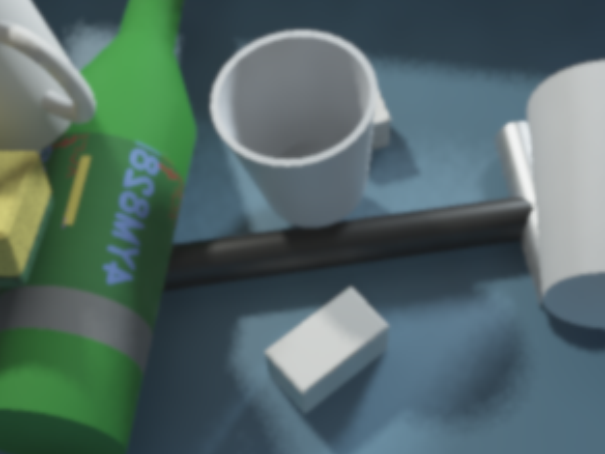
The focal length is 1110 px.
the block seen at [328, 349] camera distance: 0.563 m
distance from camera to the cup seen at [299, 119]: 0.618 m
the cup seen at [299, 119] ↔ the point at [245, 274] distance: 0.091 m
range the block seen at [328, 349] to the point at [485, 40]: 0.247 m
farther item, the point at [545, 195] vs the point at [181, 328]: the point at [181, 328]
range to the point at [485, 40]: 0.700 m
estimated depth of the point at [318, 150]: 0.627 m
